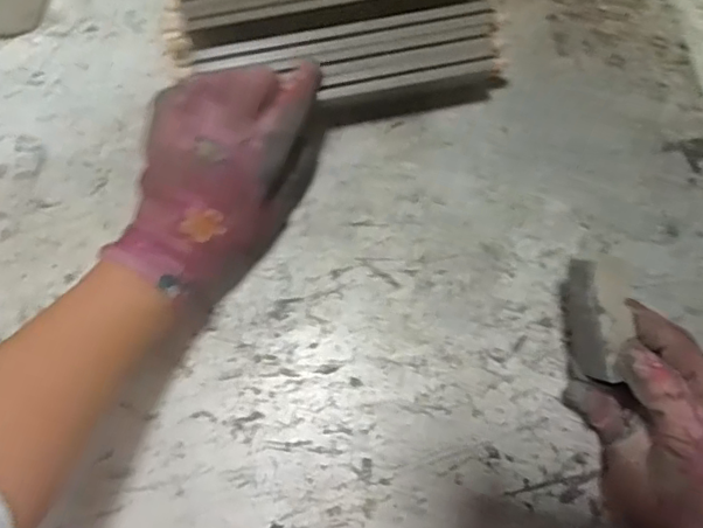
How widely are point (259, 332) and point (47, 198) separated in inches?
7.55

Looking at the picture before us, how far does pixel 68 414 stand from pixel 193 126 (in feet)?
0.560

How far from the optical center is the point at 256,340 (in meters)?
0.463

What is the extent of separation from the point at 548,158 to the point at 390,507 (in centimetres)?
27.6

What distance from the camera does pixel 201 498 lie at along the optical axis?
442 mm

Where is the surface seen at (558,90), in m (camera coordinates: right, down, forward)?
(0.159, -0.133, 0.507)

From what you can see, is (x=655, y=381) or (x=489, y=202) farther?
(x=489, y=202)

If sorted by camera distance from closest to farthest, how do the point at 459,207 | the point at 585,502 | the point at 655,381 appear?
1. the point at 655,381
2. the point at 585,502
3. the point at 459,207

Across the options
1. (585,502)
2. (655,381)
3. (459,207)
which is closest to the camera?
(655,381)

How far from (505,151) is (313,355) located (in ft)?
0.683

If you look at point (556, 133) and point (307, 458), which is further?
point (556, 133)

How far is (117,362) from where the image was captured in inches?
14.13

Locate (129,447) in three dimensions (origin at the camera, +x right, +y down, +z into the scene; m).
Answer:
(-0.151, 0.125, 0.450)

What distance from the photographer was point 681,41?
1.702 feet

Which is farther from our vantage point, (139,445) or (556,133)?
(556,133)

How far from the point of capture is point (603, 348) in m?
0.369

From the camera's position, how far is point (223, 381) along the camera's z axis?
1.503 ft

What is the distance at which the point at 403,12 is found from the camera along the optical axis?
45.2 centimetres

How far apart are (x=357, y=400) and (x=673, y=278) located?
0.786ft

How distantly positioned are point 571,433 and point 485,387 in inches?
2.55

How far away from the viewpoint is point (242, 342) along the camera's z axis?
463 millimetres

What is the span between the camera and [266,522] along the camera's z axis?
437mm

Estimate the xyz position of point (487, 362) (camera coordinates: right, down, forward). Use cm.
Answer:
(9.4, 6.9, 45.9)
